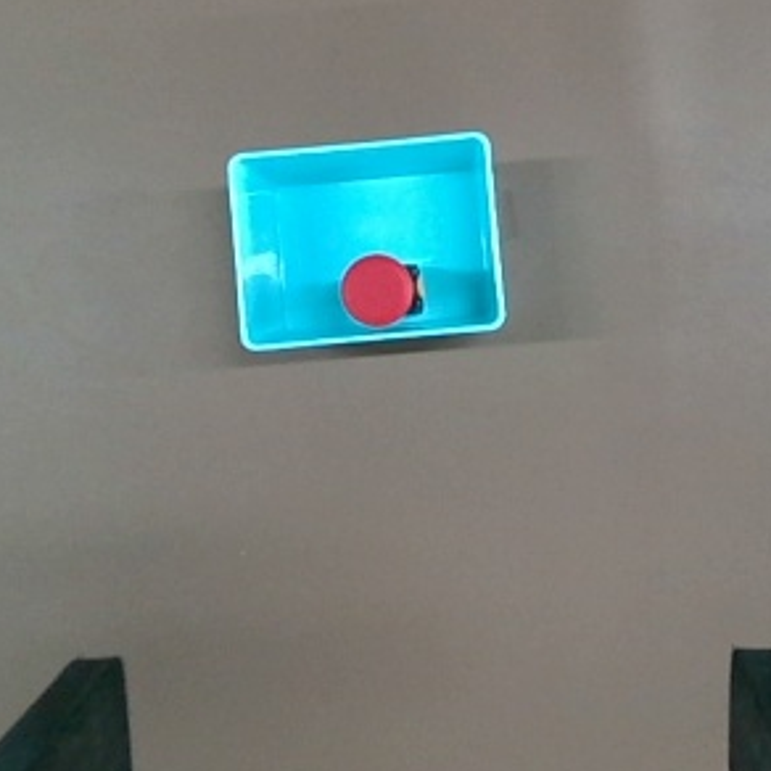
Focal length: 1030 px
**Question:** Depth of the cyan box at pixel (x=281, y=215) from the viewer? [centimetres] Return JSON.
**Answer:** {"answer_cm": 62.6}

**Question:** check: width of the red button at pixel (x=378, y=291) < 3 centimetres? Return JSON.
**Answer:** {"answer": false}

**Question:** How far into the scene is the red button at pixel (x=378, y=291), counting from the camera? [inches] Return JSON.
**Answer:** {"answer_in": 21.3}

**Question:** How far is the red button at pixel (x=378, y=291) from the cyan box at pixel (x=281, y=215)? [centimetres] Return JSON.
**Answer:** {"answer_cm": 11.9}

